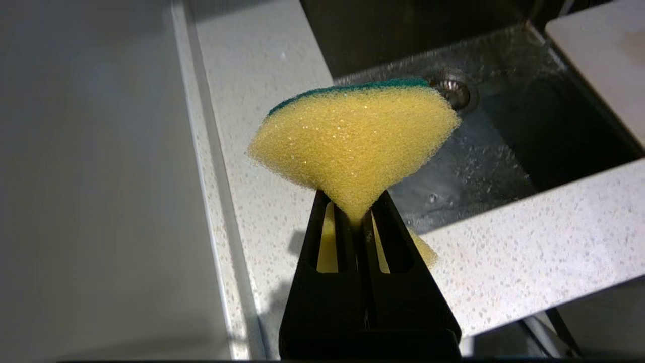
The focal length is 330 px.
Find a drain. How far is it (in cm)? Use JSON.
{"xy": [449, 81], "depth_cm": 63.8}
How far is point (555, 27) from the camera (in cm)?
39.3
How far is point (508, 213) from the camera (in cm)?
31.4
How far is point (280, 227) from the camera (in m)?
0.327
